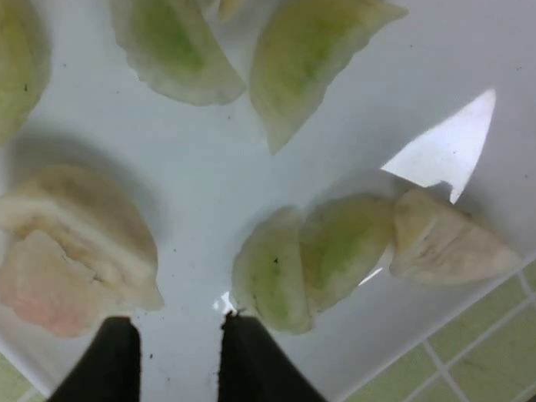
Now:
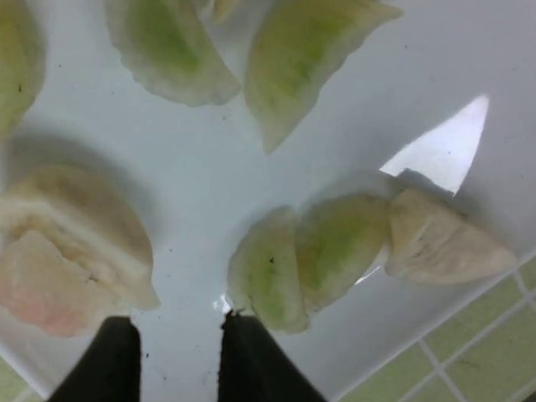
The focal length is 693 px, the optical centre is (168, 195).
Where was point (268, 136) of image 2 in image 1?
[273, 136]
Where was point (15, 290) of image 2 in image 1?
[20, 290]
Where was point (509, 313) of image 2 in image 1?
[513, 313]
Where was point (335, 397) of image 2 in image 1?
[338, 398]
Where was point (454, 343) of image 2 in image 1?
[458, 343]
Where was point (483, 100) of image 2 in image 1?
[488, 99]
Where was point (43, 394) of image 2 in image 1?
[45, 394]
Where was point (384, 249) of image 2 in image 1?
[389, 250]
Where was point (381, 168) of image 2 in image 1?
[385, 167]
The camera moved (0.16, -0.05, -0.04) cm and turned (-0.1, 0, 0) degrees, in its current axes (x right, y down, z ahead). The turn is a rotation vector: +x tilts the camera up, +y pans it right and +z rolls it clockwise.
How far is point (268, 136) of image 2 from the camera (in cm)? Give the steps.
In image 1: (273, 136)
Lens distortion: small
Without the rotation = (273, 136) rotated by (0.1, 0, 0) degrees = (273, 135)
Parallax in x = 273 - 268 = 5 px, too small to triangulate
Depth by eye ≈ 21.8 cm
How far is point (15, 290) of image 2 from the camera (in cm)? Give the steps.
In image 1: (20, 290)
Lens distortion: small
Without the rotation = (20, 290) rotated by (0.1, 0, 0) degrees = (20, 289)
Parallax in x = 20 - 15 = 5 px, too small to triangulate
Depth by eye ≈ 19.9 cm
